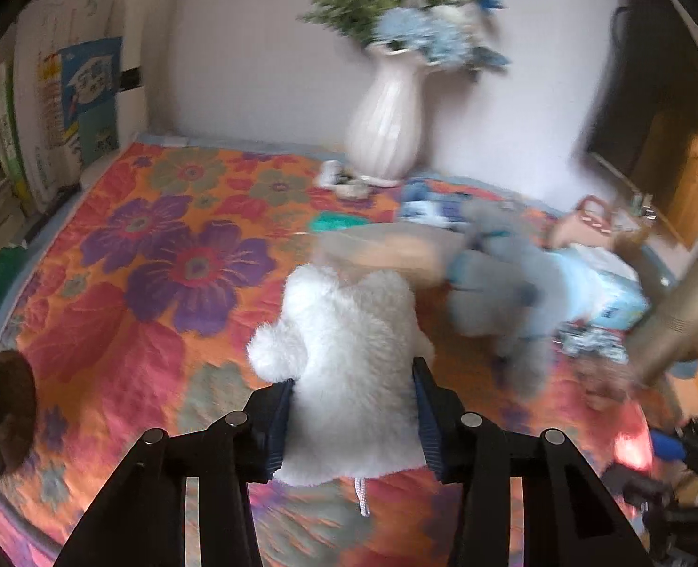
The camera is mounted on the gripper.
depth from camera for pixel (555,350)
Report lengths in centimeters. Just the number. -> 20.2
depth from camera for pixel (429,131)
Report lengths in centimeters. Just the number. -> 41.5
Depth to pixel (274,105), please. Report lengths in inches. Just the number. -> 14.4
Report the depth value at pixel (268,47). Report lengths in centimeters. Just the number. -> 29.7
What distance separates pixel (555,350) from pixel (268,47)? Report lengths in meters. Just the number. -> 0.501
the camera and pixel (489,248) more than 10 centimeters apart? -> Yep.
